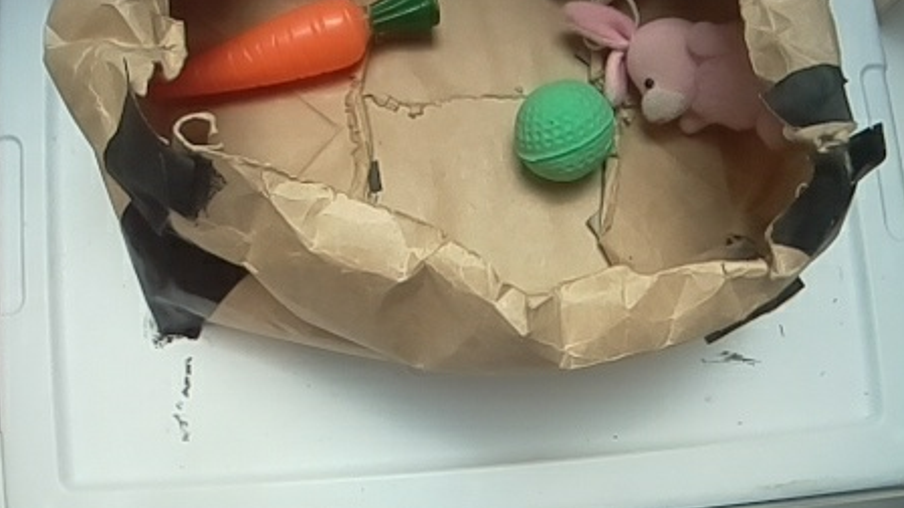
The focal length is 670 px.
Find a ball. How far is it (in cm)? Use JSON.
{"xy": [563, 132], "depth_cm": 26.6}
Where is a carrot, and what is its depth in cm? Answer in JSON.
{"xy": [279, 45], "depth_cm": 28.1}
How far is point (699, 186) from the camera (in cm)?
29.0
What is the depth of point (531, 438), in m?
0.283
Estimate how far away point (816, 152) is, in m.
0.180
